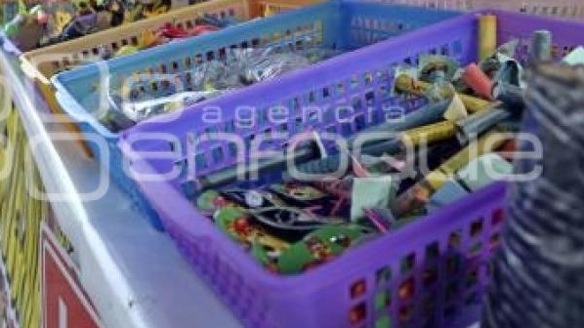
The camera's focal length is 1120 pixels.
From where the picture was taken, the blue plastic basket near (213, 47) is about 1017 mm away.
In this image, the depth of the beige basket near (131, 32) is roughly 1150 mm.
